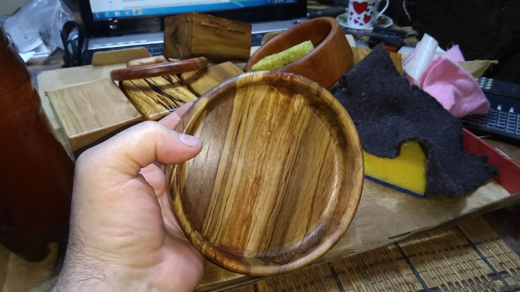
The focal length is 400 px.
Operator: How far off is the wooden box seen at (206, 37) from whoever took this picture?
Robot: Roughly 48.0 centimetres from the viewpoint.
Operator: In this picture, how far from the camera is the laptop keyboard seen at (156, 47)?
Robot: 60.8 centimetres, roughly.
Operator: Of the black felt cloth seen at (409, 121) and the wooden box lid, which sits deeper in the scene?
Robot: My answer is the wooden box lid.
